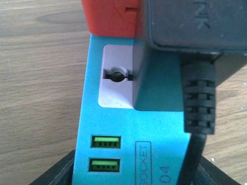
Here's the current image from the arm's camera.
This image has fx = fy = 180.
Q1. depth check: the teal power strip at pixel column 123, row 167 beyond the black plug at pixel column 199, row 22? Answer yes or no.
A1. Yes

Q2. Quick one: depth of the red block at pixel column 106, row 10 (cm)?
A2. 8 centimetres

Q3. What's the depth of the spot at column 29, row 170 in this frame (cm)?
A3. 10 centimetres

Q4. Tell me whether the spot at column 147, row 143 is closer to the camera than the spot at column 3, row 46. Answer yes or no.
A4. Yes

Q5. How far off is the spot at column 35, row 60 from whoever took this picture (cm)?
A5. 12 centimetres

